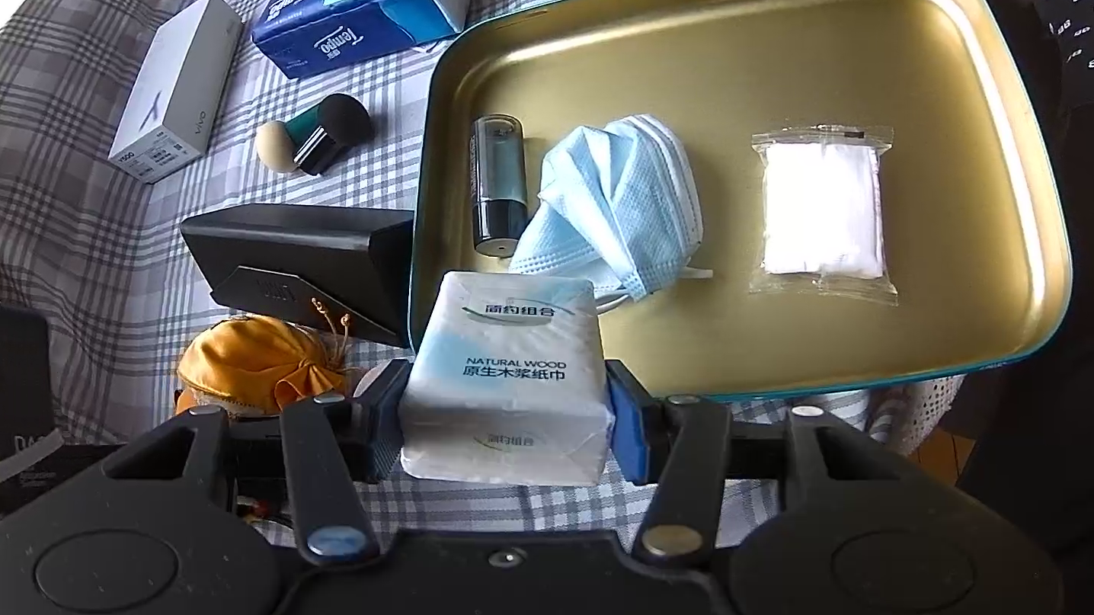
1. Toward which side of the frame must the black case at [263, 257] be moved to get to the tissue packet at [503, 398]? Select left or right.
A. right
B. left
A.
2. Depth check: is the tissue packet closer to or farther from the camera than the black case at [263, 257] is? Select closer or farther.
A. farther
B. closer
B.
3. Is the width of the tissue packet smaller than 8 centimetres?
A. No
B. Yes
B.
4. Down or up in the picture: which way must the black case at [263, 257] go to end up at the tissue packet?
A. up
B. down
B.
